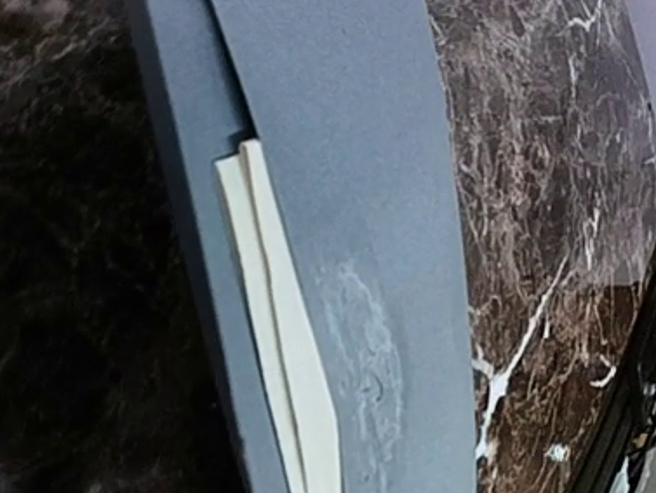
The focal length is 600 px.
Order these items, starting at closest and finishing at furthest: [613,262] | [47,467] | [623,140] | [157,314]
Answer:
1. [47,467]
2. [157,314]
3. [613,262]
4. [623,140]

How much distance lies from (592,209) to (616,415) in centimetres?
15.0

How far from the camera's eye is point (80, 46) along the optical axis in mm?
117

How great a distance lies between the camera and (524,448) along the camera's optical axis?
0.263 meters

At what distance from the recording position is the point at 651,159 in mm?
486

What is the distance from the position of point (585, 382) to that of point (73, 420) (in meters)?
0.301

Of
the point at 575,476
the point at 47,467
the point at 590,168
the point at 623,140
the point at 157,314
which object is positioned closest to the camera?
the point at 47,467

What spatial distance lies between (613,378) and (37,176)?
378 mm

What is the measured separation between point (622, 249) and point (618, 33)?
188 mm

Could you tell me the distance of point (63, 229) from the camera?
113 mm

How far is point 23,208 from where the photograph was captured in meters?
0.107

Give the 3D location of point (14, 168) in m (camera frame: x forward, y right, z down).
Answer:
(0.106, -0.061, -0.017)

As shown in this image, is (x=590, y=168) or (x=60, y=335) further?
(x=590, y=168)

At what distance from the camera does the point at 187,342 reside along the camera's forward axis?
0.134m

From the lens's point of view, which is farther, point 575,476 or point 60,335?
point 575,476

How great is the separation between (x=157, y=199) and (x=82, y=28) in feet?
0.139

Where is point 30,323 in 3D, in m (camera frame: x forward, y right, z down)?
(0.107, -0.058, 0.014)

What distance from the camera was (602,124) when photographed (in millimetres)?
374

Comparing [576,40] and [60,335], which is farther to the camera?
[576,40]

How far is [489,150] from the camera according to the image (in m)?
0.245

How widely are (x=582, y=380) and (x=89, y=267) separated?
0.294 meters

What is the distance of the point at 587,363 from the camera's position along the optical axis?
1.081ft

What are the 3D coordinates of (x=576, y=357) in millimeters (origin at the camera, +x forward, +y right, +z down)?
(315, 142, 60)
